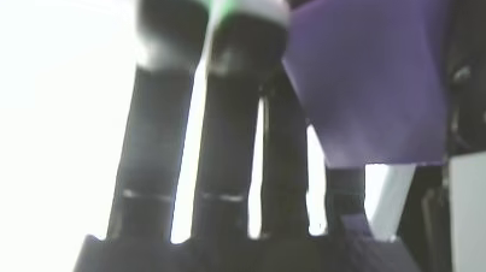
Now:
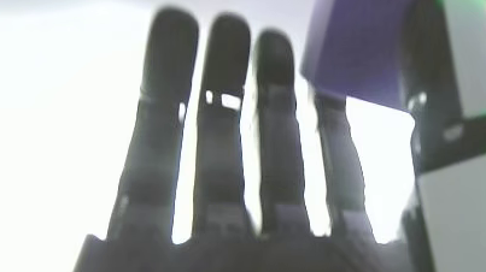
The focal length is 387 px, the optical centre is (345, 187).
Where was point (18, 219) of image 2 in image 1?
out of view
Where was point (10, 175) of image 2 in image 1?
out of view
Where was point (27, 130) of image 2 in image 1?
out of view
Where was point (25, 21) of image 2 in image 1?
out of view
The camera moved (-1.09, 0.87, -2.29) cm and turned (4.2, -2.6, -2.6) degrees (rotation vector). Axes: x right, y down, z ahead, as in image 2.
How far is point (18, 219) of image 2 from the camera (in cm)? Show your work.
Match in image 1: out of view, so can't triangulate
Estimated depth ≈ 26.8 cm
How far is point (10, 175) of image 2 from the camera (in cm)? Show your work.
Match in image 1: out of view, so can't triangulate
Estimated depth ≈ 25.2 cm
